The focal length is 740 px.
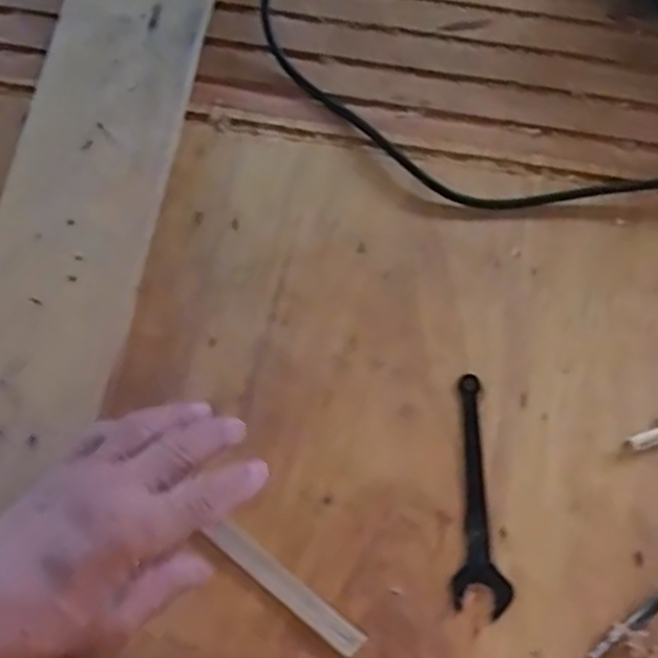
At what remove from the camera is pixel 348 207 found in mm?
526

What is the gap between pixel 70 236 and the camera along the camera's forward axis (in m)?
0.503

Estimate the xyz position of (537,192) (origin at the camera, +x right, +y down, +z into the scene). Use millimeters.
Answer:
(148, -97, 528)

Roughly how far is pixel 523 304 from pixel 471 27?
8.85 inches

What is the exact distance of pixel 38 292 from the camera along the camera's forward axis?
0.485 meters

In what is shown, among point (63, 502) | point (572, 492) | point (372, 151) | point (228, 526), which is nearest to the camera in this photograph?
point (63, 502)

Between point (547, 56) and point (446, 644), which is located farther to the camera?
point (547, 56)

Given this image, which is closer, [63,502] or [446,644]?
[63,502]

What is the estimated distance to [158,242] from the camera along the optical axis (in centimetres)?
51.8

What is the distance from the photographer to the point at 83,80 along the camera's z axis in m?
0.526

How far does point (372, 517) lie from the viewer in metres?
0.474

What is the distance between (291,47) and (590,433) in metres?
0.353

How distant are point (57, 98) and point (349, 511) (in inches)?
13.82

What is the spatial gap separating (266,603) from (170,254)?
24.0 cm

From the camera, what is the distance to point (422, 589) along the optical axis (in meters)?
0.461

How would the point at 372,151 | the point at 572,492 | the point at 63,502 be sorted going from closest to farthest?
the point at 63,502 → the point at 572,492 → the point at 372,151

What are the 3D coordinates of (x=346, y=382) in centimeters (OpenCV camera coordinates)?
(1.2, 3.6, 49.3)

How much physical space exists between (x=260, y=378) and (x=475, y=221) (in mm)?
188

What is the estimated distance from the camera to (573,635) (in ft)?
1.479

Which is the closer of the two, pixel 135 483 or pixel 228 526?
pixel 135 483

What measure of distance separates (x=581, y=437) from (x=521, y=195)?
6.84 inches

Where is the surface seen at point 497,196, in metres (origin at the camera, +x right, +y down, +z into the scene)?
(0.121, -0.094, 0.530)

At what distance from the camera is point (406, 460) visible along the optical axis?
0.483m
